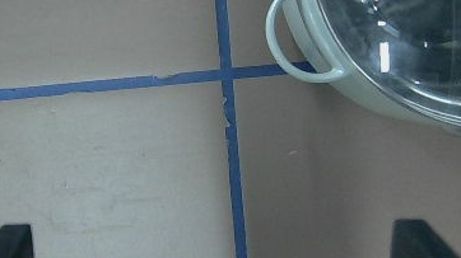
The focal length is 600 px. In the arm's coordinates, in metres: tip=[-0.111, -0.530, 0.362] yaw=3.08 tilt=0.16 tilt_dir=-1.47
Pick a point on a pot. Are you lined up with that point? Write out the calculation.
Pot: pixel (419, 0)
Going straight down, the gripper lands at: (203, 120)
Offset right in the picture ≈ 0.164 m
Offset up in the picture ≈ 0.093 m
Picture right, in the arm's axes = (cos(yaw), sin(yaw)) = (cos(3.08), sin(3.08)) = (-0.998, 0.062)
Picture up, in the arm's axes = (-sin(yaw), cos(yaw)) = (-0.062, -0.998)
Move = offset right · picture right + offset up · picture up = 0.164 · (-0.998, 0.062) + 0.093 · (-0.062, -0.998) = (-0.169, -0.083) m
New position = tip + move = (-0.111, -0.530) + (-0.169, -0.083) = (-0.280, -0.613) m
Length of the move = √((-0.169)² + (-0.083)²) = 0.188 m
Lined up (within 0.02 m)? 0.188 ≥ 0.02, so no
